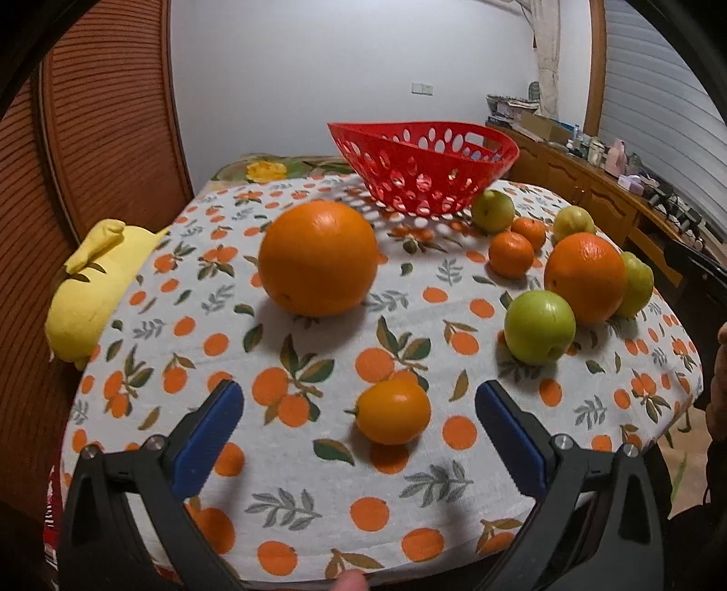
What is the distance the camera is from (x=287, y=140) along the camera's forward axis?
184.4cm

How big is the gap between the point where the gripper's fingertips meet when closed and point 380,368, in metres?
0.042

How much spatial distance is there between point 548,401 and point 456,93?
2386 millimetres

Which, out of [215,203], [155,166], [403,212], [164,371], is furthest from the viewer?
[155,166]

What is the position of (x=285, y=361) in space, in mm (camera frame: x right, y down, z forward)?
(-49, 39, 173)

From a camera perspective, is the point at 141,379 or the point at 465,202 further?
the point at 465,202

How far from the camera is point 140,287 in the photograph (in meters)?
0.226

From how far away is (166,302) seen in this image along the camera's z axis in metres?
0.211

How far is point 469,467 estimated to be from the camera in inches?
4.84

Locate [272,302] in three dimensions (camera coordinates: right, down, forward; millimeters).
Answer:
(-70, 0, 213)

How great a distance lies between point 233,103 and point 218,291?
2.138 metres

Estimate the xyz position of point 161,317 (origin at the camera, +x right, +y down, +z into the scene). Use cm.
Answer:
(-17.4, 1.4, 19.8)

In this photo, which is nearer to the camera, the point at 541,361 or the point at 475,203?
the point at 541,361

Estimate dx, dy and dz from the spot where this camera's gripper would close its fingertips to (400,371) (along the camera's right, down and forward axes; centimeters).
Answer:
(2.5, 0.8, 3.8)

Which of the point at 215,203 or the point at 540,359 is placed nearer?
the point at 540,359

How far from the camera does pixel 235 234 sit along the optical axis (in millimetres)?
292

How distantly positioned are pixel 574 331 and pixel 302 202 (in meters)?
0.337

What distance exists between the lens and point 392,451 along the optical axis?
0.436 feet

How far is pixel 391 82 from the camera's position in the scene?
1.600 metres

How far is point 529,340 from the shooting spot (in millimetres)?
146

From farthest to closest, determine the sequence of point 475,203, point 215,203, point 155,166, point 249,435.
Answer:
1. point 155,166
2. point 215,203
3. point 475,203
4. point 249,435

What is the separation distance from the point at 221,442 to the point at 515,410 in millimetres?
108

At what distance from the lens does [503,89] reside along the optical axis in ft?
5.260

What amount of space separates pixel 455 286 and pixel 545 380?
10.9 cm

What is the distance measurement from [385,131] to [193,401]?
43.2cm

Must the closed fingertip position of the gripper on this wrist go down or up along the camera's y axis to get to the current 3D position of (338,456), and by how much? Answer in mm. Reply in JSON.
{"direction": "down", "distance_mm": 46}

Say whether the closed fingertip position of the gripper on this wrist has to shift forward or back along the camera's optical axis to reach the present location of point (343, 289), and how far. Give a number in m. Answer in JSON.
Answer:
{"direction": "forward", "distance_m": 0.038}
